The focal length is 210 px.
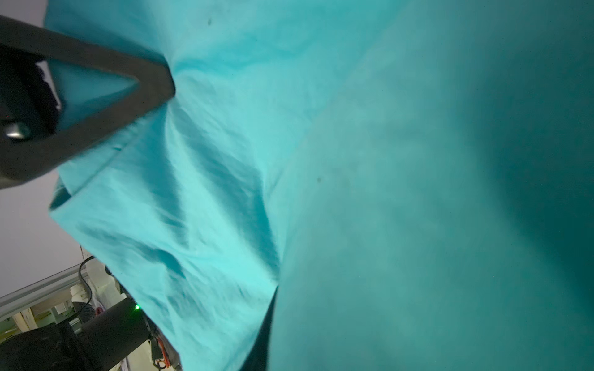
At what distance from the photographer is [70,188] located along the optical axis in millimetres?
111

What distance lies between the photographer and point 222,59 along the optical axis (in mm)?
81

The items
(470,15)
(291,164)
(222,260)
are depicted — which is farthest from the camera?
(222,260)

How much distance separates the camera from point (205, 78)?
90mm

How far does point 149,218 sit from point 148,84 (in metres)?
0.063

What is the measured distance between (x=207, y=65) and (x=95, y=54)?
0.051 metres

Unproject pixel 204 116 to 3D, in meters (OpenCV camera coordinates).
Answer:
(-0.042, -0.029, 0.096)

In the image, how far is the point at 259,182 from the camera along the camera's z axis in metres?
0.097

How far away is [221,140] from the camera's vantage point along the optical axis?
0.096 meters

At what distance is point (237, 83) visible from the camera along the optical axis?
0.273 feet

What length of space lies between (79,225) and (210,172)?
89mm

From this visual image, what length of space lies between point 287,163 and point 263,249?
41mm

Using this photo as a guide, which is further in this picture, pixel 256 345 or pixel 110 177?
pixel 110 177

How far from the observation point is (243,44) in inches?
2.92

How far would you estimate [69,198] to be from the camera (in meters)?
0.115

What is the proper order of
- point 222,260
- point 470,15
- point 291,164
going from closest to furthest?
point 470,15 < point 291,164 < point 222,260

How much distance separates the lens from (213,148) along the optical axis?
3.84 inches

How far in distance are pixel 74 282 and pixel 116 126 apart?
0.653 metres

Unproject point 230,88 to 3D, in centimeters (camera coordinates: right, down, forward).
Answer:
(-2.7, -3.6, 8.5)

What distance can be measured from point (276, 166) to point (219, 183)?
3.0 cm

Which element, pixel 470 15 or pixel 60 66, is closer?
pixel 470 15

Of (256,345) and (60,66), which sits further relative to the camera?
(60,66)

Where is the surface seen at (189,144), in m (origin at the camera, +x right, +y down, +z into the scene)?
(-0.051, -0.017, 0.100)
